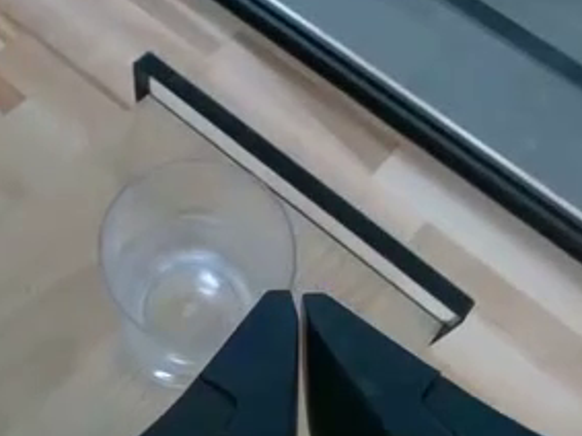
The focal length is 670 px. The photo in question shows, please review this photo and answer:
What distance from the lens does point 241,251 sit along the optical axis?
1.097ft

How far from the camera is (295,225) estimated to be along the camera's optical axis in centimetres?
34.6

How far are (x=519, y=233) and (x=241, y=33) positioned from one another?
0.288 meters

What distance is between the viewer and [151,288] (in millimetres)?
318

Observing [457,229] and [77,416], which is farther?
[457,229]

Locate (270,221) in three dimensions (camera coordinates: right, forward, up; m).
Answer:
(-0.011, 0.345, -0.001)

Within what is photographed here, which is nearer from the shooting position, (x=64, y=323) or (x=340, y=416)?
(x=340, y=416)

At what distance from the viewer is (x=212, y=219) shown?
339 mm

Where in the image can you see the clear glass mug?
(188, 282)

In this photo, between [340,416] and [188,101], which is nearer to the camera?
[340,416]

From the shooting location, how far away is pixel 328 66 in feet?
1.888

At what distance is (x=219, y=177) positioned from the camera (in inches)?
13.82

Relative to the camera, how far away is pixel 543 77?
1865mm

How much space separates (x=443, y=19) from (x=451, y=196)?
1484 mm

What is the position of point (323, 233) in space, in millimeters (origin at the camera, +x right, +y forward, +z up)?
(16, 346, -8)

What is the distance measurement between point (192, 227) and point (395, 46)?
159.2 centimetres

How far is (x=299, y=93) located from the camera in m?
0.571
